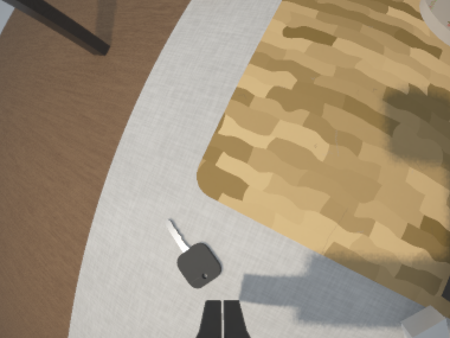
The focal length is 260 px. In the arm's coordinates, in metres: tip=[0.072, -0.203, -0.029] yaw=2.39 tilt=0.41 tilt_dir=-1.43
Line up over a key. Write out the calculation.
Key: at (195, 260)
Going straight down, the gripper lands at: (235, 297)
Gap right in the image: about -0.027 m
Gap up in the image: about 0.025 m
Image right, in the arm's axes = (cos(yaw), sin(yaw)) = (cos(2.39), sin(2.39)) = (-0.731, 0.683)
Image up, in the arm's axes = (-sin(yaw), cos(yaw)) = (-0.683, -0.731)
Move = gap right * image right + gap up * image up = -0.027 * (-0.731, 0.683) + 0.025 * (-0.683, -0.731) = (0.003, -0.037) m
New position = tip + move = (0.072, -0.203) + (0.003, -0.037) = (0.075, -0.240) m
Length of the move = sqrt(0.003^2 + (-0.037)^2) = 0.037 m
Lined up before moving (within 0.02 m)? 0.037 >= 0.02, so no
